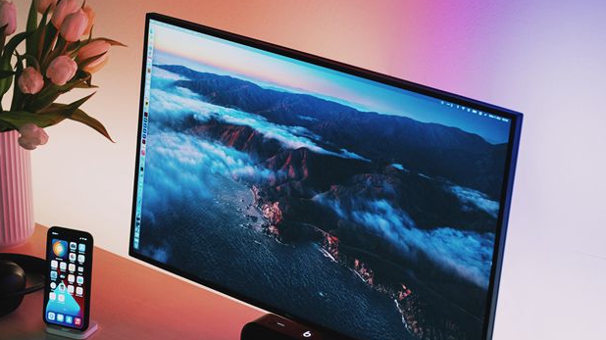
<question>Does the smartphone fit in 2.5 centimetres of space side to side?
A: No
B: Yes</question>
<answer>A</answer>
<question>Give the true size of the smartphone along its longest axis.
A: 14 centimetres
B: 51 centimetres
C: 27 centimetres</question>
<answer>A</answer>
